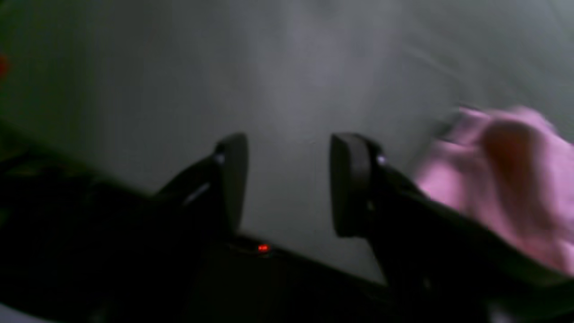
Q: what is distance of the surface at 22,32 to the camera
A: 19.3 cm
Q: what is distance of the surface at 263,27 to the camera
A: 22.1 cm
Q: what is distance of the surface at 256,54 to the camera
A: 21.7 cm
